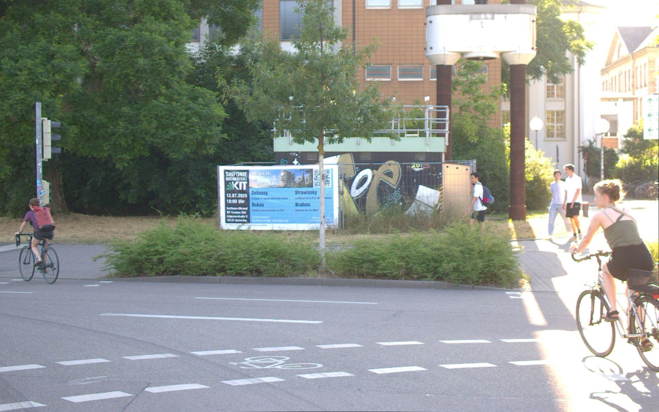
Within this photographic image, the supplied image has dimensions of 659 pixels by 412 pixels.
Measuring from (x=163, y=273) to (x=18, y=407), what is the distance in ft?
45.9

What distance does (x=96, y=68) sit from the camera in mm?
32489

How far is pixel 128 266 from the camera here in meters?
22.9

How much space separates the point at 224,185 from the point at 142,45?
26.0ft

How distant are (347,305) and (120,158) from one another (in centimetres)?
2476

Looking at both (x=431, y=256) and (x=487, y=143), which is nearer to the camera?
(x=431, y=256)

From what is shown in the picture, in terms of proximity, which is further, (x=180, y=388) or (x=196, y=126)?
(x=196, y=126)

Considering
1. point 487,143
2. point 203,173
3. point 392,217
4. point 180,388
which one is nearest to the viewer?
point 180,388

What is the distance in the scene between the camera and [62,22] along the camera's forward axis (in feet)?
110

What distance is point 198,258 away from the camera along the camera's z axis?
2237 cm

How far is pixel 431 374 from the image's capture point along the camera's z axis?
1061 centimetres

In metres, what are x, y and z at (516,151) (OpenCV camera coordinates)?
(7.02, -1.87, 43.73)

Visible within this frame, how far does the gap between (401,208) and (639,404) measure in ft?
74.3

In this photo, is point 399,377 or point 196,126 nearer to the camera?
point 399,377

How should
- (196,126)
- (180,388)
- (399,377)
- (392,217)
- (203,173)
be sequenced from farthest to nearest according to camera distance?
(203,173)
(196,126)
(392,217)
(399,377)
(180,388)

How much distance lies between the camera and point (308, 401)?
362 inches

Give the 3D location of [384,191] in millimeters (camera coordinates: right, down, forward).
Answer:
(1581, -293, 32489)

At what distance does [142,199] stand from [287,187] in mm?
11073

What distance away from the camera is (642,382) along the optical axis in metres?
10.3

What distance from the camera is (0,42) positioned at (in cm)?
3224

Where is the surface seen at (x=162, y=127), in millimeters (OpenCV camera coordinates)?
(-4767, -2133, 33930)

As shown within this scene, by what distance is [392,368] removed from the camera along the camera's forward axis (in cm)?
1104

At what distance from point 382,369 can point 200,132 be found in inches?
945
